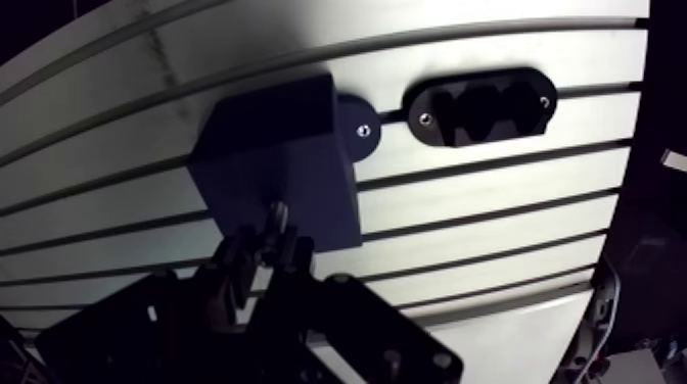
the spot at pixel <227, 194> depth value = 192 mm
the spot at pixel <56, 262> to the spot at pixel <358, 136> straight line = 342 mm
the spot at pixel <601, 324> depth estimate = 372 mm
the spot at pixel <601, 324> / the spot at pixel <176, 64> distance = 496 mm
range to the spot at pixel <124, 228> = 309 mm
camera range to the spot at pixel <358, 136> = 240 mm
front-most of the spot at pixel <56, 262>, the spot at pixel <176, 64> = the spot at pixel <176, 64>
